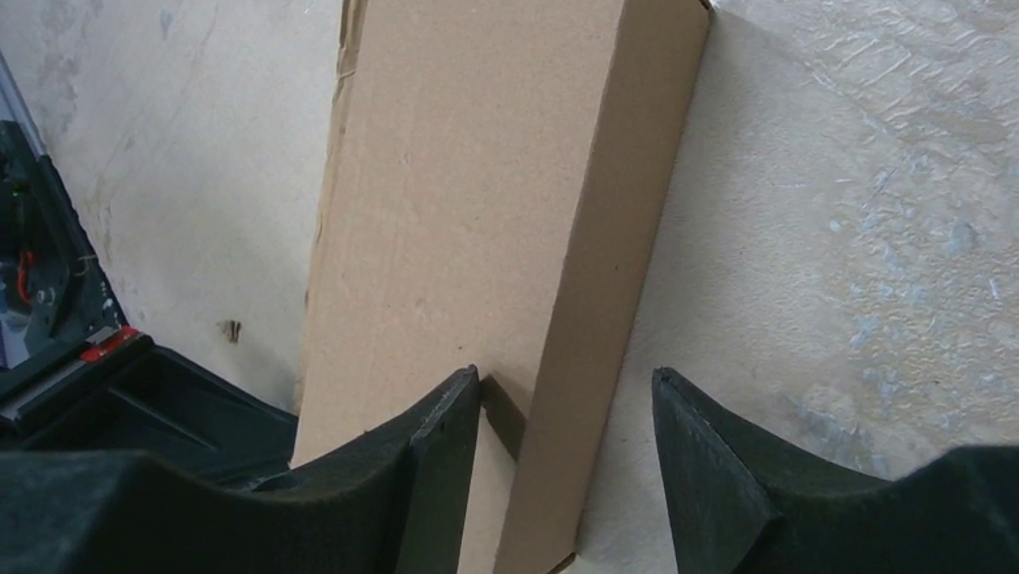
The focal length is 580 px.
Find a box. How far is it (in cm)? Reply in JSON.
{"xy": [515, 95], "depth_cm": 14.6}
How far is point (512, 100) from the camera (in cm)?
14.6
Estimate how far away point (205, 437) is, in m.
0.221
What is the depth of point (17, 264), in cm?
44.8
